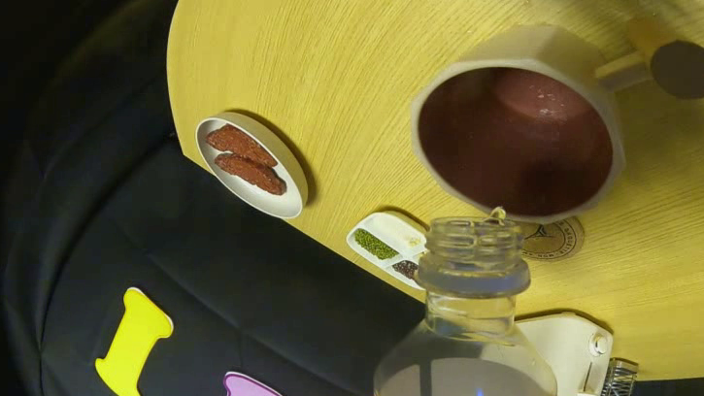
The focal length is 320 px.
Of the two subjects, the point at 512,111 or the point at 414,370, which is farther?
the point at 512,111

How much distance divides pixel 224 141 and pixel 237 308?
15.50 inches

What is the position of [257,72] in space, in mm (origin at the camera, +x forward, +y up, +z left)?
(300, 152, 110)

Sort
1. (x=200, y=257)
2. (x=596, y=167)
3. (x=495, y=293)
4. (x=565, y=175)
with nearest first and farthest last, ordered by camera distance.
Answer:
1. (x=495, y=293)
2. (x=596, y=167)
3. (x=565, y=175)
4. (x=200, y=257)

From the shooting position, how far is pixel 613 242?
21.7cm

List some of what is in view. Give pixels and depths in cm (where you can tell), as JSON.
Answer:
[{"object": "white cup", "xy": [521, 130], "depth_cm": 17.5}, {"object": "round dark knob", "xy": [685, 69]}, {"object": "clear plastic bottle", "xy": [463, 392]}, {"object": "round printed coaster", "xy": [555, 240], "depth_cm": 26.0}, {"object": "small white divided dish", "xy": [388, 245], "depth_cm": 43.0}, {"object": "round white plate", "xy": [252, 167], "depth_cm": 43.8}]

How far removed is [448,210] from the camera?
32.6cm

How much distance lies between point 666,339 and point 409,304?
52.0 centimetres

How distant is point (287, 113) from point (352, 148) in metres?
0.086

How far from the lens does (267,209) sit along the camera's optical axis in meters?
0.513

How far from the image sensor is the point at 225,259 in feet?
2.179

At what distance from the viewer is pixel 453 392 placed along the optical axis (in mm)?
70

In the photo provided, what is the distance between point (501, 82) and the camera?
0.169 m

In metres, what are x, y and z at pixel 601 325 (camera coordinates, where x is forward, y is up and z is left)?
(0.328, -0.210, -0.365)

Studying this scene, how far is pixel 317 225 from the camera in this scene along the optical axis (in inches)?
21.26

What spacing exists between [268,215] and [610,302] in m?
0.687

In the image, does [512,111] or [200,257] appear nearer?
[512,111]

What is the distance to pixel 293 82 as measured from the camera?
0.290m
